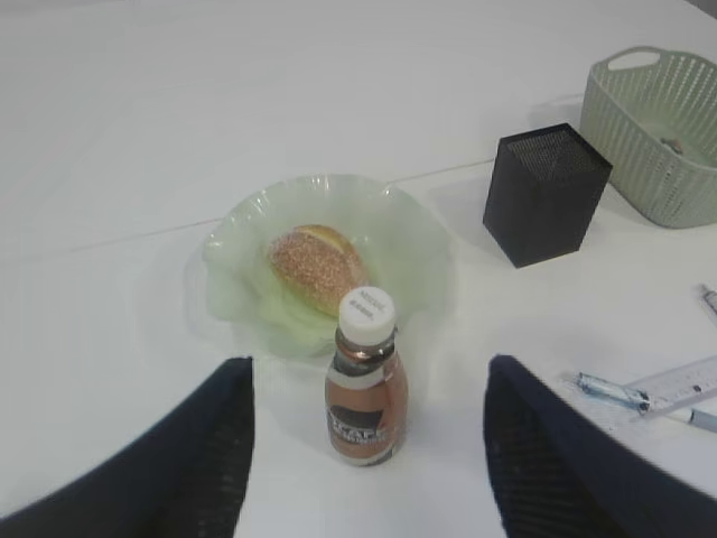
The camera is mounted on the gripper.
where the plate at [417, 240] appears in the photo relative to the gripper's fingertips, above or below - above
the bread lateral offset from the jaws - 41 mm to the left
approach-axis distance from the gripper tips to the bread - 325 mm
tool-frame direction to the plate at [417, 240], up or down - down
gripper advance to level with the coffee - 180 mm
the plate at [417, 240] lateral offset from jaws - 50 mm to the right
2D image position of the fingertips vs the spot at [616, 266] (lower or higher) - lower
